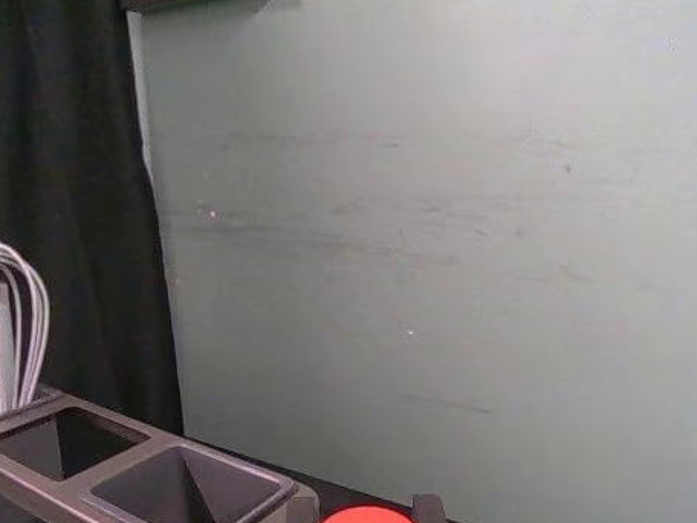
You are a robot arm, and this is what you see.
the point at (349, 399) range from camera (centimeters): 84.2
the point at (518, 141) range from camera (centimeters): 66.4
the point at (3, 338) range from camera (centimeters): 29.0
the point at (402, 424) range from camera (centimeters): 80.5
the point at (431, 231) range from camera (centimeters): 73.2
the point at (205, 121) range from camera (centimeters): 86.6
